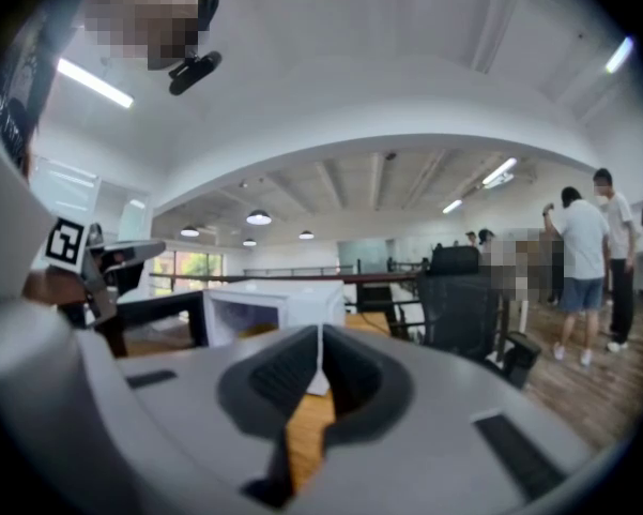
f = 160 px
Q: What's the camera depth reading for the point at [411, 158]? Roughly is fine.
A: The depth is 10 ft.
Q: What's the straight distance from the point at [170, 200] over to the point at [380, 243]? Roughly is fine.
A: The distance is about 19 ft.
Q: Checking: how far is the point at [357, 245] from my camera right now? Roughly is fine.
A: Roughly 18 ft from the viewpoint.
Q: Taking depth into account, what's the distance between the point at [364, 168] and the point at [411, 158]? Roughly is fine.
A: About 4 ft.
Q: How far off is the point at [380, 243] from whoever took this picture? Roughly is fine.
A: Close to 18 ft.
Q: Say the depth of the point at [355, 258]. Roughly is fine.
A: Close to 18 ft.
Q: distance from the point at [355, 258] to the point at [259, 259]? Roughly is fine.
A: Around 12 ft.
